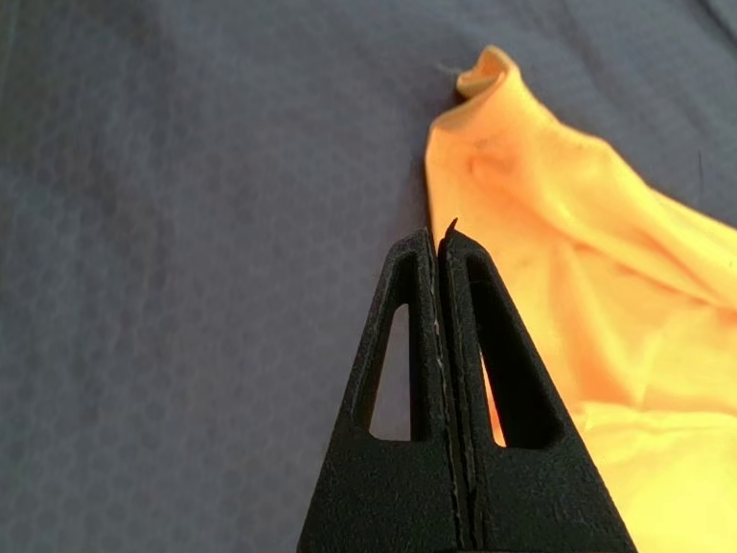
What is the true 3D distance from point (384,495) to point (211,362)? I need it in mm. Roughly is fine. 139
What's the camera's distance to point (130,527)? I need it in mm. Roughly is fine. 192
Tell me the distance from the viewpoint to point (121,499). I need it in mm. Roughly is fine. 193
